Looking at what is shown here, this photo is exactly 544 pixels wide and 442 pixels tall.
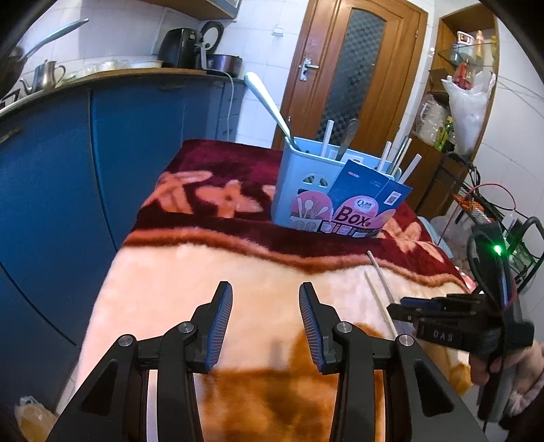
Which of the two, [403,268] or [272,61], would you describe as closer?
[403,268]

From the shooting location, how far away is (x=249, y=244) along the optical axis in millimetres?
241

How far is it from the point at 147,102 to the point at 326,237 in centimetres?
67.9

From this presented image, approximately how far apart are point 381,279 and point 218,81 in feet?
3.756

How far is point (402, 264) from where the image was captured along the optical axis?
27.6cm

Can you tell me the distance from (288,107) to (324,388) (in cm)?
153.9

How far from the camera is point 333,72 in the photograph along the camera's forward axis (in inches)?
41.87

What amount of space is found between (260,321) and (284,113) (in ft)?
4.853

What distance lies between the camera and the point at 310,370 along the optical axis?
0.472 ft

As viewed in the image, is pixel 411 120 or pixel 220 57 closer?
pixel 220 57

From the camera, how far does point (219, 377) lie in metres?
0.127

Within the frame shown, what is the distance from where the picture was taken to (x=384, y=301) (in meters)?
0.213

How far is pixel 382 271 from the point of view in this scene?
25.1 centimetres

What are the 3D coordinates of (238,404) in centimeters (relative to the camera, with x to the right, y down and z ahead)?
(-2.1, 12.5, 11.3)

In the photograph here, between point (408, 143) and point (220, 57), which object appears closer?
point (408, 143)

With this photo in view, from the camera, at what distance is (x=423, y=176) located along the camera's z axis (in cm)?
86.5

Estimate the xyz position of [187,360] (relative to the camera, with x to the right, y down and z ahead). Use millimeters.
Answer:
(-29, 46, 61)

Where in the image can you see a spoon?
(268, 105)
